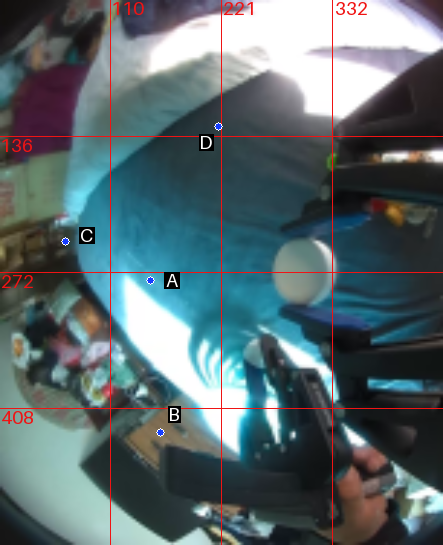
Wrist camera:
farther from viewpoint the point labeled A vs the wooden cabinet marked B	The wooden cabinet marked B.
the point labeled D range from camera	31.5 centimetres.
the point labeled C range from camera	237.7 centimetres.
